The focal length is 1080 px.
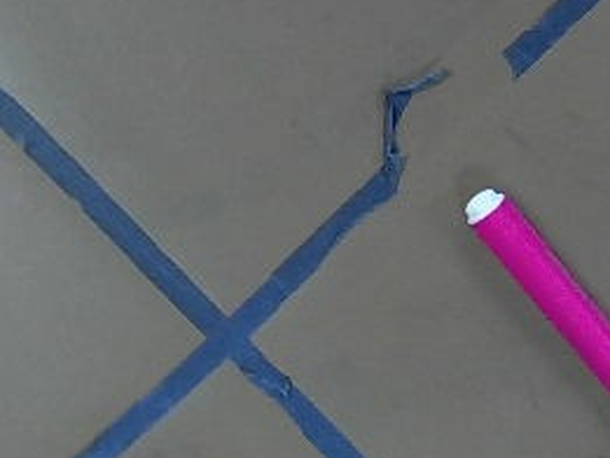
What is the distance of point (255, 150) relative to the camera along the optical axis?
37.4 centimetres

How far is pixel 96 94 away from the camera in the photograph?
37.2cm

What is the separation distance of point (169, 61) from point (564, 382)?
0.177m

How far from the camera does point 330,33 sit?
1.226ft

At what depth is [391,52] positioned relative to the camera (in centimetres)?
37.4

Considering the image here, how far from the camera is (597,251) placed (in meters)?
0.378

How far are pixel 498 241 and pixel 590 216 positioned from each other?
36 millimetres

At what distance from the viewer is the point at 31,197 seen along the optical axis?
372 millimetres

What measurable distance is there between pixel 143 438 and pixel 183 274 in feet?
0.195

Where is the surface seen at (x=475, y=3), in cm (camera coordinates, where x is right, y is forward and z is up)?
(5.8, 37.4, 7.6)

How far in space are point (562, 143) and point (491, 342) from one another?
73 mm

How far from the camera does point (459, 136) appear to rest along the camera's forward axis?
37.6cm

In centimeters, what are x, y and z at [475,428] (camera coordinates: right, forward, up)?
(6.1, 37.9, -7.1)

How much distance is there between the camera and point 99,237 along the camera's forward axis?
37.3cm

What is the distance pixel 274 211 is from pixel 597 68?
0.398 ft

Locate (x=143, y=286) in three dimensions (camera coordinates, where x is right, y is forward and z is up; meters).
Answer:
(-0.056, 0.374, -0.020)

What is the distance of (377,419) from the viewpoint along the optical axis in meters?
0.378

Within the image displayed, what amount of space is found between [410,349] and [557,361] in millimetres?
52
